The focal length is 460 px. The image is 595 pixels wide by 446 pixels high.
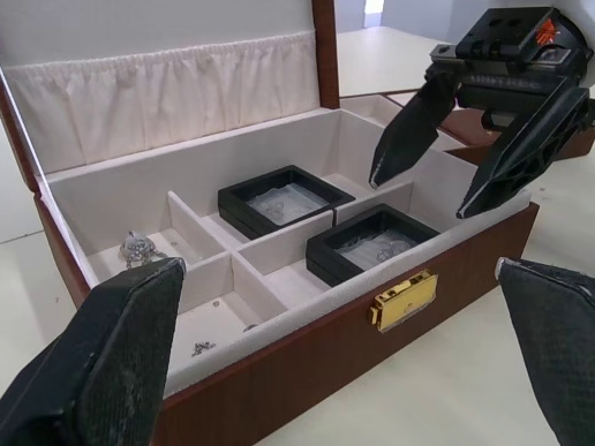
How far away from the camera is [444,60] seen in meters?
0.238

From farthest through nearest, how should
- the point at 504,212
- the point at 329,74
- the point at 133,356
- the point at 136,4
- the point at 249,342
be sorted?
1. the point at 329,74
2. the point at 136,4
3. the point at 504,212
4. the point at 249,342
5. the point at 133,356

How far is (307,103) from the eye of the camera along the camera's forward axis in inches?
14.25

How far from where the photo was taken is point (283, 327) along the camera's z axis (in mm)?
162

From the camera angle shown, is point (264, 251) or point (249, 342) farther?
point (264, 251)

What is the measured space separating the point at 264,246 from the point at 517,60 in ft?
0.505

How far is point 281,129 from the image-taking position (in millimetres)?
326

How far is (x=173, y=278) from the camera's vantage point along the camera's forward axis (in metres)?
0.094

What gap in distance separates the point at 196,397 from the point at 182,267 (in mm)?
66

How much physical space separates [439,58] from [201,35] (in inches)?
6.18

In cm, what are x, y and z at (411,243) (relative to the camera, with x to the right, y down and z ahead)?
(6.9, 1.3, 27.8)

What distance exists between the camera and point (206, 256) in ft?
0.870

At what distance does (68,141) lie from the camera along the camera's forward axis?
27.0 cm

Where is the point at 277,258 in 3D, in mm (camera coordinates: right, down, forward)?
(-12, 20, 260)

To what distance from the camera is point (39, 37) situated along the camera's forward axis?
0.251 meters

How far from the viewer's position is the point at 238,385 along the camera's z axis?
156 mm

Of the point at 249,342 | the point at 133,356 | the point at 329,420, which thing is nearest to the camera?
the point at 133,356

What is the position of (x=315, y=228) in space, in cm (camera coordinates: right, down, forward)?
(1.1, 0.3, 27.3)

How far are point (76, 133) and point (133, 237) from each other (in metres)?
0.070

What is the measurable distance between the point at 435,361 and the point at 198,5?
25.8 cm

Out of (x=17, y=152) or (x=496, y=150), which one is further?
(x=17, y=152)

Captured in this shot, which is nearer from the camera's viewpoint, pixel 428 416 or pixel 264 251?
pixel 428 416
